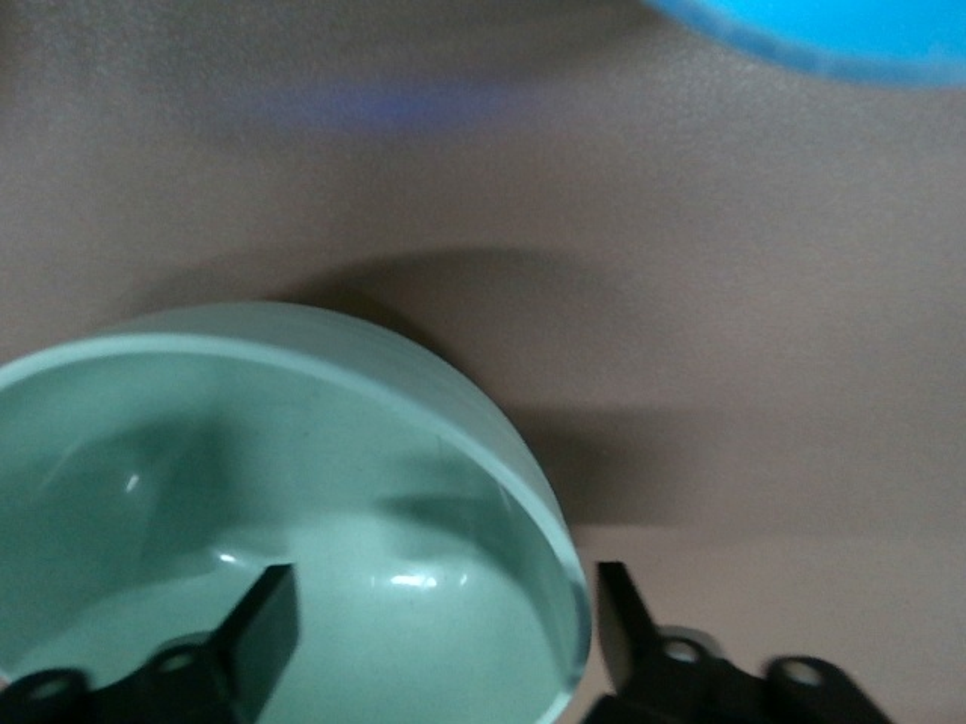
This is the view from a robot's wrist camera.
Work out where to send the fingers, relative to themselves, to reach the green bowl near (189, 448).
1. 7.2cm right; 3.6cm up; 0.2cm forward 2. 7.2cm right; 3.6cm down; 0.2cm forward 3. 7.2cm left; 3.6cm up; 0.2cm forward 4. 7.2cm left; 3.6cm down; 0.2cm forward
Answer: 3.
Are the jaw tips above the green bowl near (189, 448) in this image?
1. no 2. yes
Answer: 1.
